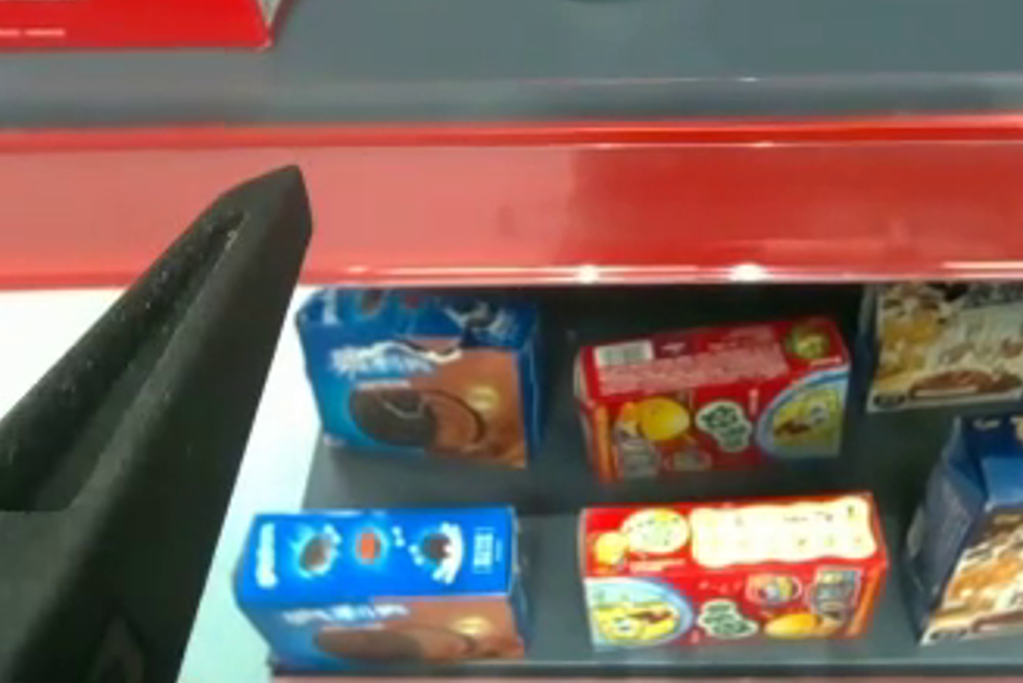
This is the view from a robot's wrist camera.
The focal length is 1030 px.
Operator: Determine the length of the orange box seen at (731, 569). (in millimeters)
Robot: 155
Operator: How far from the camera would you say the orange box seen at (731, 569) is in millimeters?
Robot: 527
